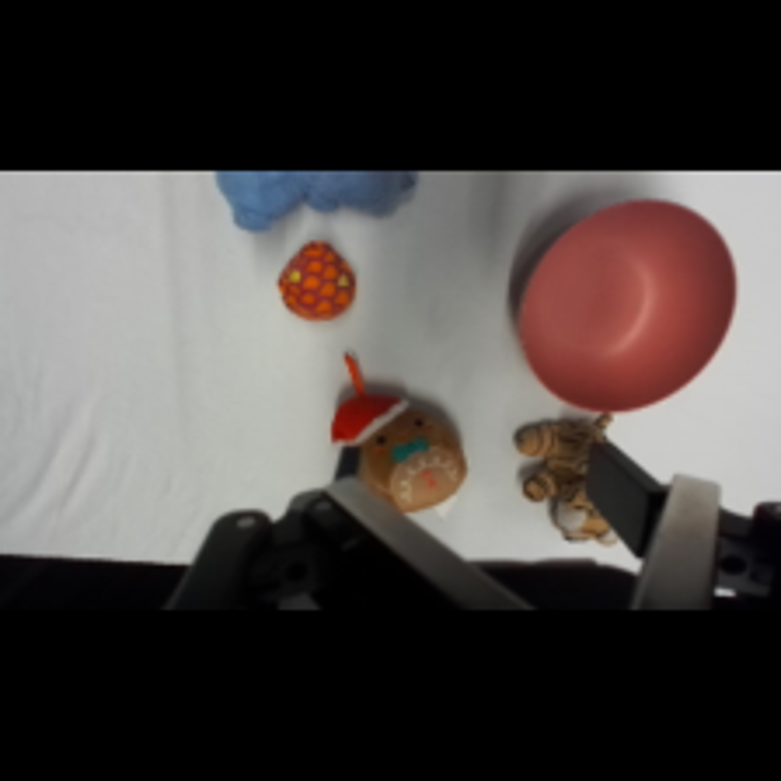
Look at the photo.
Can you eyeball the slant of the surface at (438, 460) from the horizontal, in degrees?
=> 27
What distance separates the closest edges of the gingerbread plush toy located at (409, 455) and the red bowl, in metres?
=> 0.090
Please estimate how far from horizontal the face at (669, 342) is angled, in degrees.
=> 55
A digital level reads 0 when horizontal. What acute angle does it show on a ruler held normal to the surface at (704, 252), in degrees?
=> 24
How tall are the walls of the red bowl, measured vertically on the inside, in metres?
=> 0.054
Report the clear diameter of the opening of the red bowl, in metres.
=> 0.158
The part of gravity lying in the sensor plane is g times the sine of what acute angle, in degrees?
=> 18
